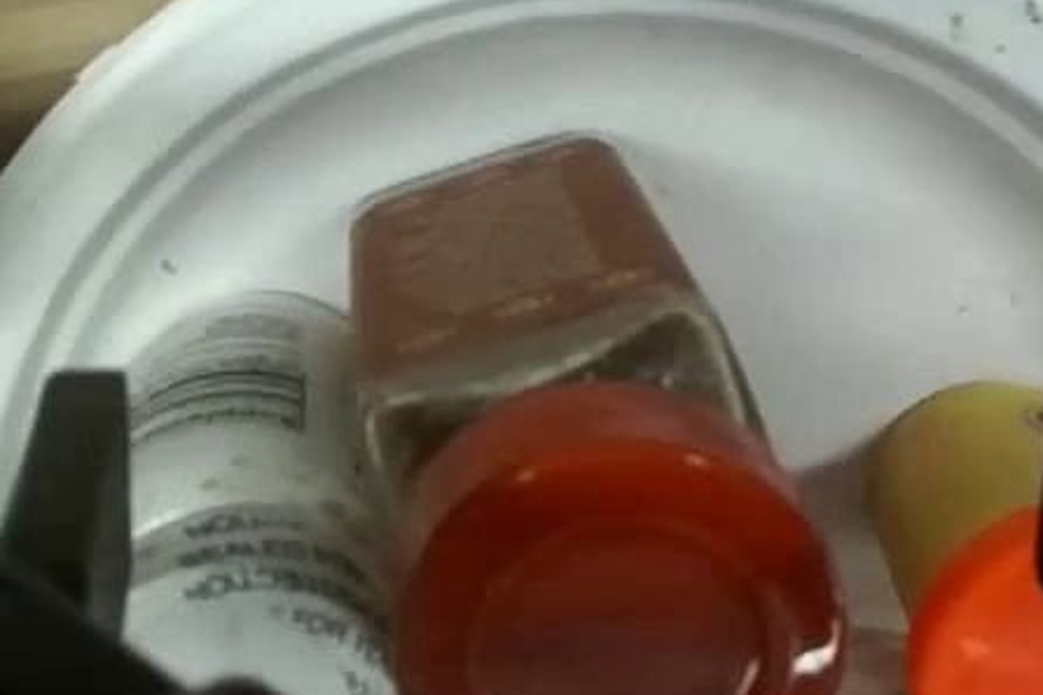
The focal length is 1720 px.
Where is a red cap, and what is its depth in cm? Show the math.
Pixel: (620, 614)
Edge pixels: (398, 616), (831, 576)
Apparent size = sqrt((831 - 398)^2 + (616 - 576)^2) = 435 px
Real size ≈ 4.1 cm
Distance from the camera = focal length * real size / apparent size = 1720 * 4.1 / 435 = 16.2 cm
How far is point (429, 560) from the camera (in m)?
0.166
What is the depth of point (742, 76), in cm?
25.3
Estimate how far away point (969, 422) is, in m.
0.254
